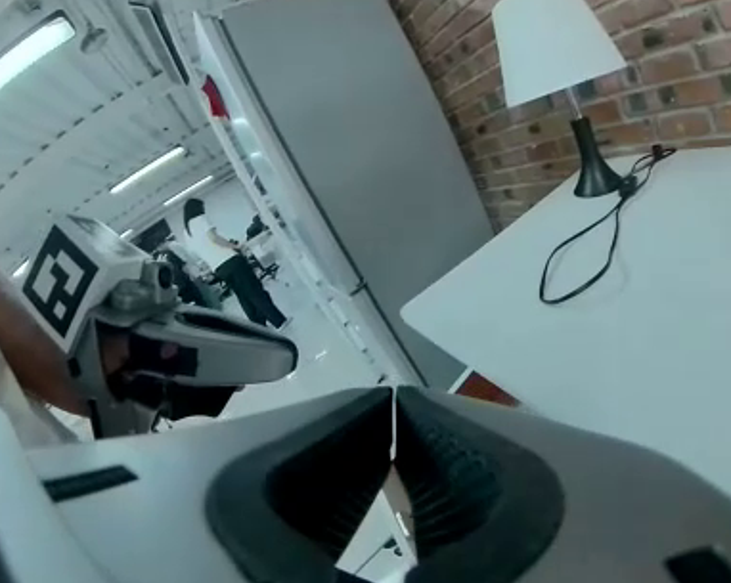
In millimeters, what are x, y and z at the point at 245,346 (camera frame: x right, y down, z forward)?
(-79, 37, 189)

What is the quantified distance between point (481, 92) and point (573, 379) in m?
0.84

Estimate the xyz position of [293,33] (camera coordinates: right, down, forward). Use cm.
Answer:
(-21.2, -67.4, 59.1)

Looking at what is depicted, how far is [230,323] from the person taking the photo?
0.22m

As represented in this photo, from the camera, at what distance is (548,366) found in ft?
0.75

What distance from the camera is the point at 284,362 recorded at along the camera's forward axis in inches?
7.92

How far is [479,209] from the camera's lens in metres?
0.91

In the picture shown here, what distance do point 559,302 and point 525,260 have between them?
0.12m

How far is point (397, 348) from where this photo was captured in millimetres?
892

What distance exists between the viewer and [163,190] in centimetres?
424.4

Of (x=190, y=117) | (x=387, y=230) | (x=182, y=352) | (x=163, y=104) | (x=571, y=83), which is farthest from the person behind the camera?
(x=190, y=117)

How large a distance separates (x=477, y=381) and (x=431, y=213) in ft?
1.78

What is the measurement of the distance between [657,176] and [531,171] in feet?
1.41

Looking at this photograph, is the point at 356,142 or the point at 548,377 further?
the point at 356,142

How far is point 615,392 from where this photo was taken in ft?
0.56

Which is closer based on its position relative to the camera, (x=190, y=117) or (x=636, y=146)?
(x=636, y=146)

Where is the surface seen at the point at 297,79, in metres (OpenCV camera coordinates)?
(-0.189, -0.538, 0.628)

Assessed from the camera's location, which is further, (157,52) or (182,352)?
(157,52)

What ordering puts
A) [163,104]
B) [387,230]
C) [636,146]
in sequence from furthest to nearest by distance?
[163,104] > [387,230] > [636,146]

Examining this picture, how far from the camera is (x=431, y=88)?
2.487 feet

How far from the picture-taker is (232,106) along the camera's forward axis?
66.9 centimetres

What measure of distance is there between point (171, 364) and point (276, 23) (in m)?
0.85

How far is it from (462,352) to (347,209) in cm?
54.9
